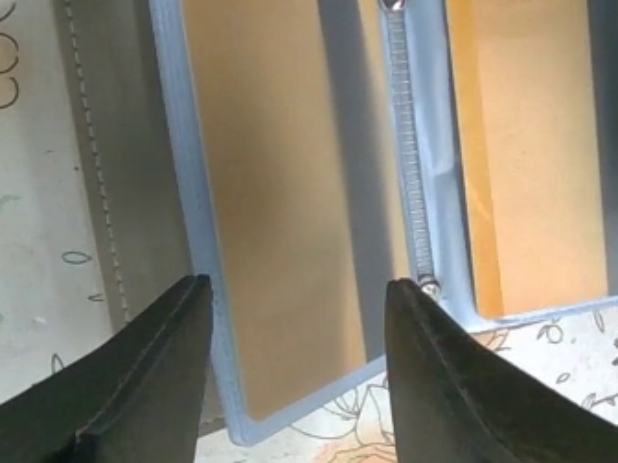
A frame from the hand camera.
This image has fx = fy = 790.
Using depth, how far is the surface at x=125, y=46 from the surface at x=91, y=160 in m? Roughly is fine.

My estimate is 0.03 meters.

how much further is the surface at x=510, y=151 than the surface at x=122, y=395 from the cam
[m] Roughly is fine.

by 0.11 meters

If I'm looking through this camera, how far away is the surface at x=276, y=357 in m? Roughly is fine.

0.17 meters from the camera.

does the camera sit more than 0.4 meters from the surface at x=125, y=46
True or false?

false

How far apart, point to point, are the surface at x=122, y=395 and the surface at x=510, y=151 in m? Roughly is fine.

The distance is about 0.13 meters.

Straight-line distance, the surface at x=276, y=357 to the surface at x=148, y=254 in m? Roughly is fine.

Looks like 0.04 meters.

